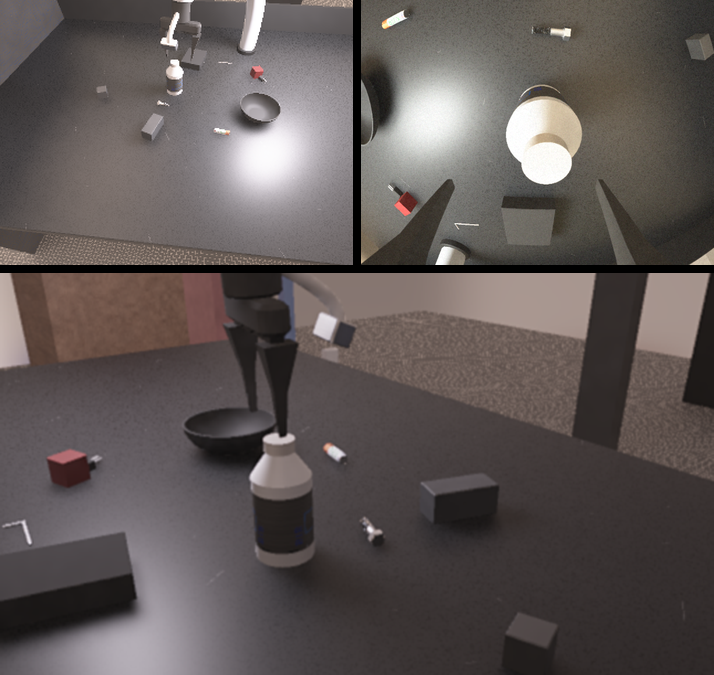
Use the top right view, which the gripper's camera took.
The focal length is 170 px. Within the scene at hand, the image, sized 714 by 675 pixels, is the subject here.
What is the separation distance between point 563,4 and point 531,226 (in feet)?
1.107

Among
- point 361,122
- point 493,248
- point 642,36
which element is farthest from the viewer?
point 493,248

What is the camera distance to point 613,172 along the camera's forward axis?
260mm

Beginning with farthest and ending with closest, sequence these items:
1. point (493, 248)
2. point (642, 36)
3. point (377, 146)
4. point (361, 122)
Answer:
point (493, 248)
point (377, 146)
point (361, 122)
point (642, 36)

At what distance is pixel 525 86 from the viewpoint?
0.207 meters

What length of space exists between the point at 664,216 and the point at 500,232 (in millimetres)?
410

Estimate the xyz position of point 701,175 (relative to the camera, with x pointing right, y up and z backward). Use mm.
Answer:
(403, -105, -276)

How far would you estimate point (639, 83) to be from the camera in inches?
7.96

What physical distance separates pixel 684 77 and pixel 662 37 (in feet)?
0.249

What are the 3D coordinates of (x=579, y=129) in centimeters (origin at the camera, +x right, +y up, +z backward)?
(3.3, 0.2, -13.1)

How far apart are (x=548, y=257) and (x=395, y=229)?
1.652 ft

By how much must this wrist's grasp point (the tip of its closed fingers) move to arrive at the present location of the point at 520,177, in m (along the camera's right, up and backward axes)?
(-0.018, -0.040, -0.168)

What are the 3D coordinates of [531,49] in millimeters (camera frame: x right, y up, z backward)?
(-8, 99, -189)

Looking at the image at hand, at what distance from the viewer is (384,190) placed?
0.292 metres

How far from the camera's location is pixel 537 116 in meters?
0.117

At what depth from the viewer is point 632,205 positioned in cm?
29.5

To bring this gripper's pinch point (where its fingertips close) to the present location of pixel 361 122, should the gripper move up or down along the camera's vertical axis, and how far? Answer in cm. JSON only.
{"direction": "up", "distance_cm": 4.9}

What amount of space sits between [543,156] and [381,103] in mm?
304

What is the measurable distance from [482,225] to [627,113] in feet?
1.123

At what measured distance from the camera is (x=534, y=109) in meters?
0.121

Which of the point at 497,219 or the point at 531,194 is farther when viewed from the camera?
the point at 497,219

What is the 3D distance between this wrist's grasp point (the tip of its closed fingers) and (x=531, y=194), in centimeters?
19.8

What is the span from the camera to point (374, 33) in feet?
0.525

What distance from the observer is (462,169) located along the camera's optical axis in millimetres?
257

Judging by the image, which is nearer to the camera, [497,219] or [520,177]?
[520,177]

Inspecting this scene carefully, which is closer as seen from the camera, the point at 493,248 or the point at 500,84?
the point at 500,84

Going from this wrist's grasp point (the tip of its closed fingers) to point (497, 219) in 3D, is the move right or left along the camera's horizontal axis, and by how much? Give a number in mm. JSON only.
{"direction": "left", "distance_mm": 70}
